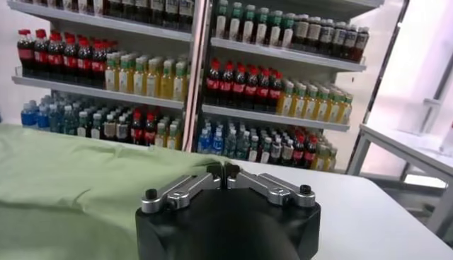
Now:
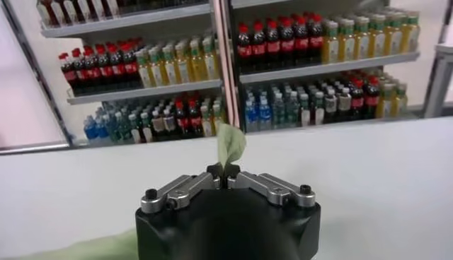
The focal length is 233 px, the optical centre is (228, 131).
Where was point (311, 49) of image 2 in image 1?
[269, 99]
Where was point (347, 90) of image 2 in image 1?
[292, 141]
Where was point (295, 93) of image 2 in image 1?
[248, 133]
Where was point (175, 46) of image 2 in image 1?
[148, 60]
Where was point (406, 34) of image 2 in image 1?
[342, 110]
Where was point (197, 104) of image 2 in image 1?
[154, 120]
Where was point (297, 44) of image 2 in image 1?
[258, 91]
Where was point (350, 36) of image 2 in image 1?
[301, 98]
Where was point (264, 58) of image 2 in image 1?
[228, 95]
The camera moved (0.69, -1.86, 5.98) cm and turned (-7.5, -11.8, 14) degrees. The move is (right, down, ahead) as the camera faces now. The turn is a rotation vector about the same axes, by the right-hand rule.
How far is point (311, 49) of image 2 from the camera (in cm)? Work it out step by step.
Same point in image 1: (269, 99)
Lens distortion: small
With the camera's turn undone = (269, 99) rotated by (7.5, 11.8, -14) degrees = (309, 48)
Parallax in x = 309 − 311 = -2 px, too small to triangulate
Depth ≈ 114.4 cm
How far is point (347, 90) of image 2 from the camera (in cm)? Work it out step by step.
Same point in image 1: (292, 141)
Lens distortion: small
With the camera's turn undone = (292, 141) rotated by (7.5, 11.8, -14) degrees = (345, 87)
Parallax in y = 87 − 90 = -3 px, too small to triangulate
Depth ≈ 118.6 cm
